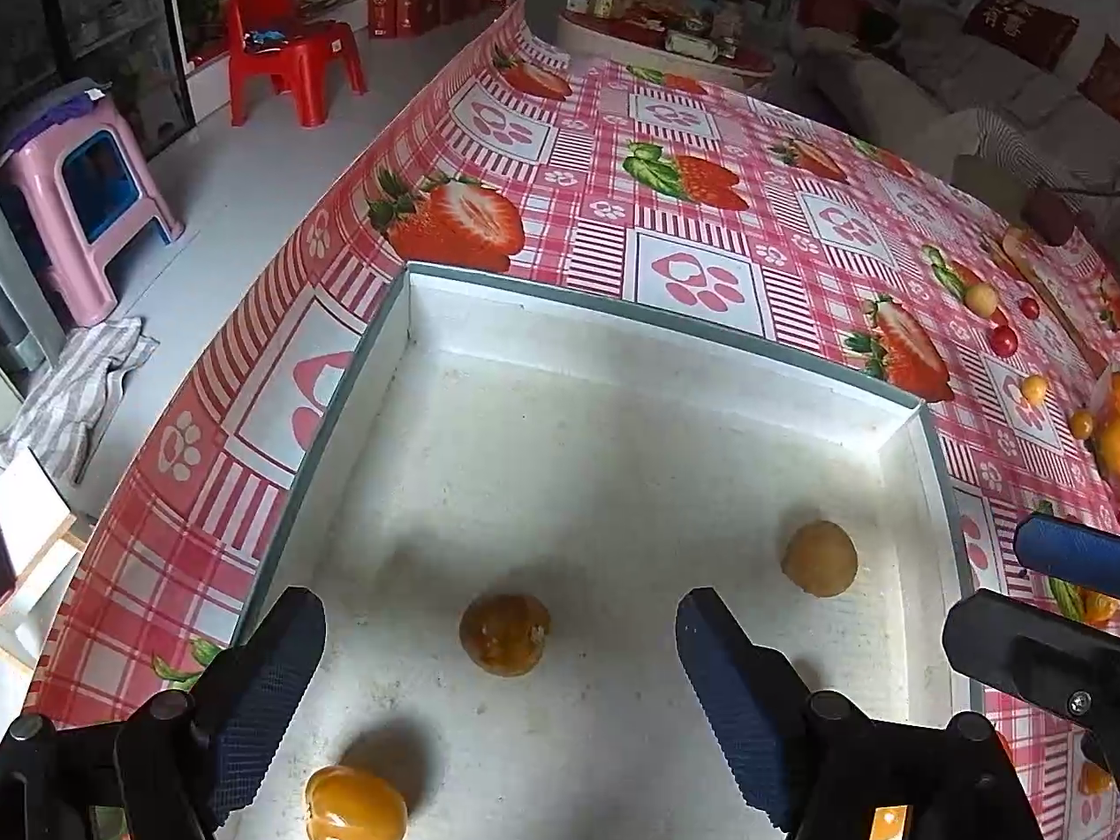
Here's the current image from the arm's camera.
Suppose a caption reads 'the tan round fruit at x=821, y=560 appears on the right side of the brownish round fruit at x=502, y=627'. Is the caption in error? -> no
If air were blown at the tan round fruit at x=821, y=560 from the photo's middle outward, which way would the tan round fruit at x=821, y=560 be pushed, left or right? -> right
